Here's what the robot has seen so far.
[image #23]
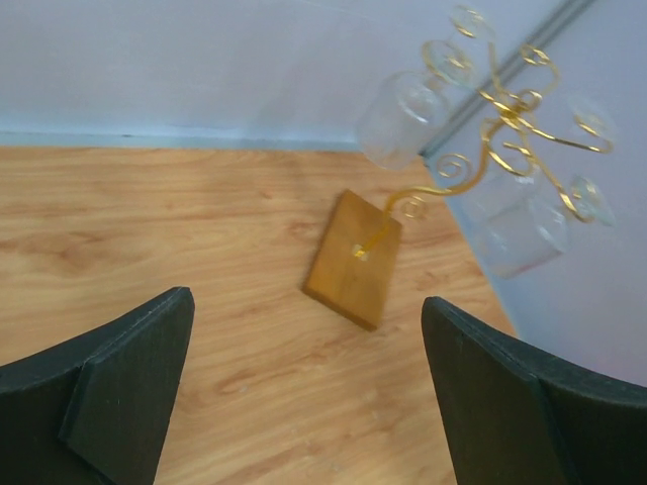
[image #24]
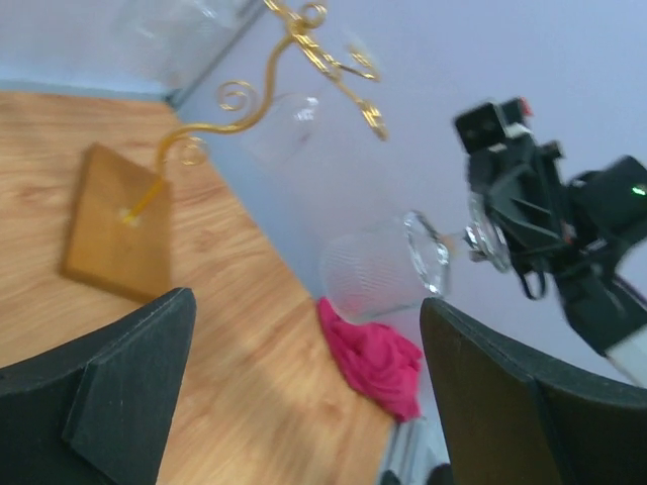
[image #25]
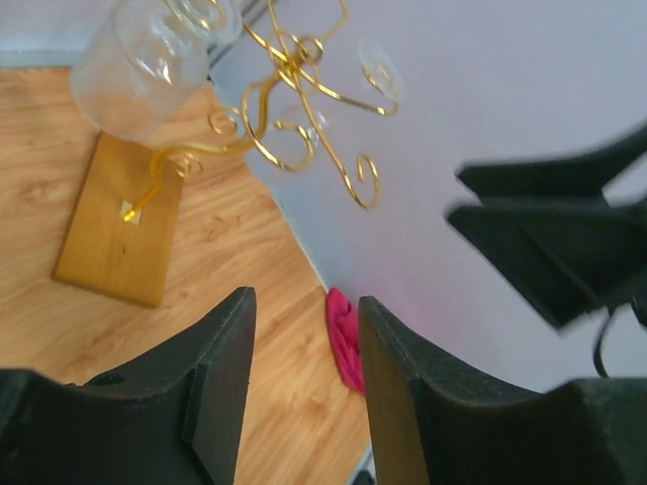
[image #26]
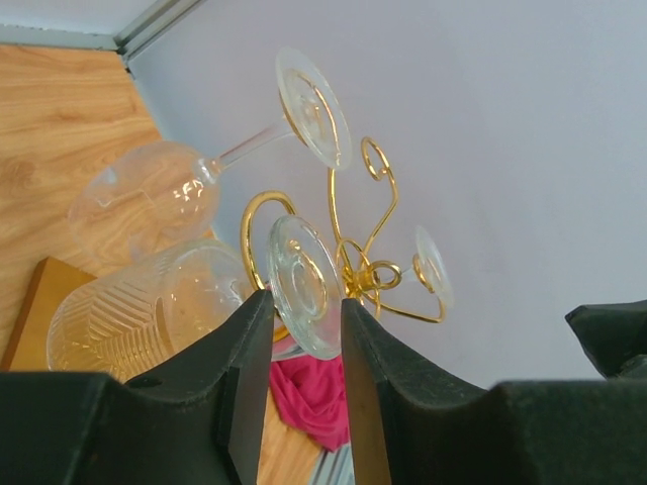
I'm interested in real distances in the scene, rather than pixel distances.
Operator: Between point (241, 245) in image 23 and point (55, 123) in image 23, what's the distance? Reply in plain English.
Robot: About 28.1 cm, straight-line.
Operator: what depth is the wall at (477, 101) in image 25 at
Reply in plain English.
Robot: 62.8 cm or so.
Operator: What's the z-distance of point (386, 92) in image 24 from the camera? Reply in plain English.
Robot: Roughly 73.8 cm from the viewpoint.
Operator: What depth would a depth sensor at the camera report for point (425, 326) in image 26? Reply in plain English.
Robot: Roughly 70.7 cm from the viewpoint.
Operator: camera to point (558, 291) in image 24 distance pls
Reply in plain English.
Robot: Looks like 41.7 cm.
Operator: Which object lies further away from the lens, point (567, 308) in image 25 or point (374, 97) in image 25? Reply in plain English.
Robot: My answer is point (374, 97) in image 25.
